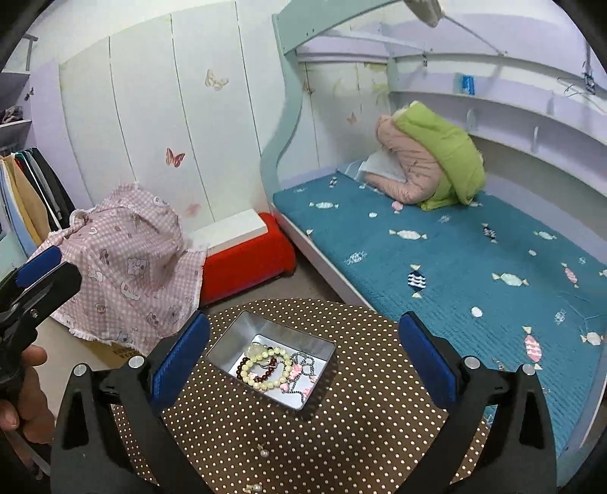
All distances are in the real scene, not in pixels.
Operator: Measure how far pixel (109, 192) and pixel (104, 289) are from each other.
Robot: 83.2 centimetres
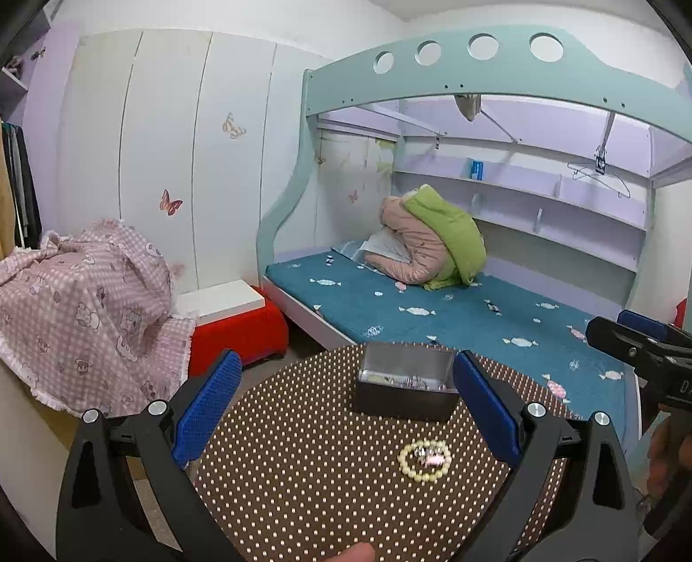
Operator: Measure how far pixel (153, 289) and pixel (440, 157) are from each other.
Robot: 195.3 centimetres
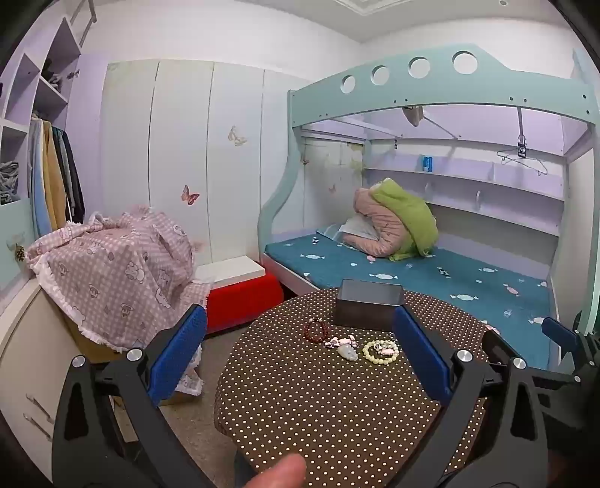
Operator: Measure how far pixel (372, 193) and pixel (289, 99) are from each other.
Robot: 97.9 centimetres
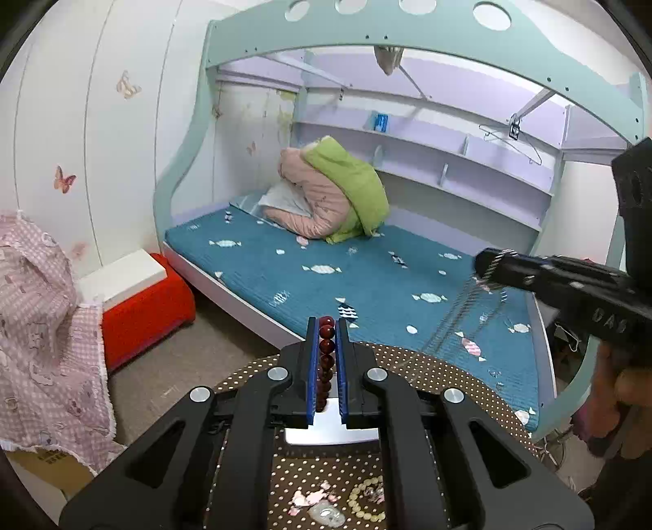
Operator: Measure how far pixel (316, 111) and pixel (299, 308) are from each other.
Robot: 153.3 centimetres
